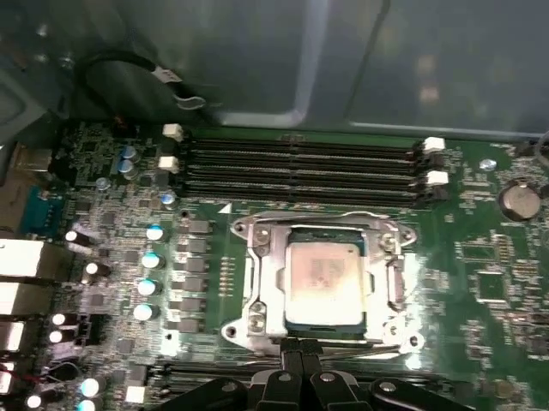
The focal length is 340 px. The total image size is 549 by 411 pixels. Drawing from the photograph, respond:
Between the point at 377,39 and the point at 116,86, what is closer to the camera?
the point at 377,39

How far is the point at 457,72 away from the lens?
0.16 metres

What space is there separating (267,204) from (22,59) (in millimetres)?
129

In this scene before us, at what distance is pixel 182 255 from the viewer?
0.19 meters

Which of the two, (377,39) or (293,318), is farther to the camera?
(293,318)

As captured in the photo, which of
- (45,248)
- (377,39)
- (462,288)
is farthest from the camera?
(462,288)

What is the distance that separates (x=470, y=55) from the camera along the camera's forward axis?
0.14 metres

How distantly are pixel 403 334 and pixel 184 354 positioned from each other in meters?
0.11

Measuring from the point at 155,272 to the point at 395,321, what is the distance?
0.420 ft

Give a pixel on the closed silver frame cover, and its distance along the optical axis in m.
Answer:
(267, 282), 0.176 m

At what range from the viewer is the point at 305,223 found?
0.19m

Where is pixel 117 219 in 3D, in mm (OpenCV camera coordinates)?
(-88, 5, 192)

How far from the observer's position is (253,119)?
8.18 inches

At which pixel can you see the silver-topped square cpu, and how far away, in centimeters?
[326, 278], 17.6 centimeters

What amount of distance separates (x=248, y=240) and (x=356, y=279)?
0.06 metres

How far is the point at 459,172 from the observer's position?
203mm

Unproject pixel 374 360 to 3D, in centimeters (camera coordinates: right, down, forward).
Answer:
(5.1, 7.6, 17.1)

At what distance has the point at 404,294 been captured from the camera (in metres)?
0.18

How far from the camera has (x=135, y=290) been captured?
180 mm
